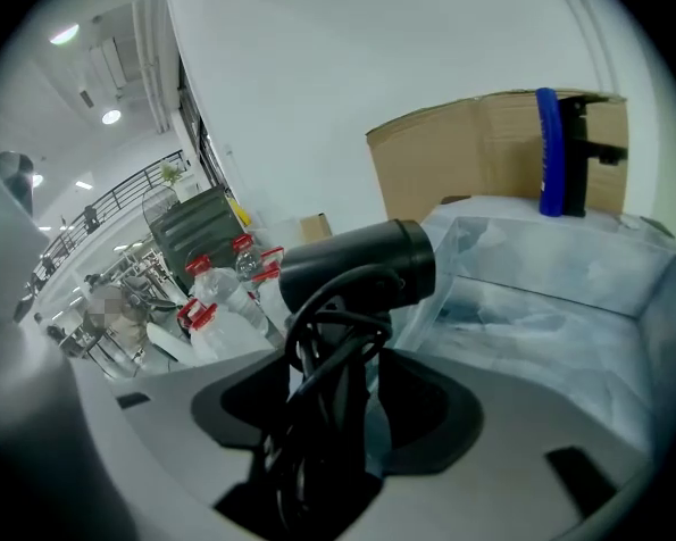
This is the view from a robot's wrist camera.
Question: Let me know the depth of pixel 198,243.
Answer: 30.9 inches.

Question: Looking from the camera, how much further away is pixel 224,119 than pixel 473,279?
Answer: 22.8 inches.

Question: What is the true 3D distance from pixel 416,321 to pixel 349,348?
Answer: 5.3 inches.

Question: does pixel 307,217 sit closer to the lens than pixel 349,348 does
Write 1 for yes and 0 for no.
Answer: 0

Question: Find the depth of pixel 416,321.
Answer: 7.6 inches.

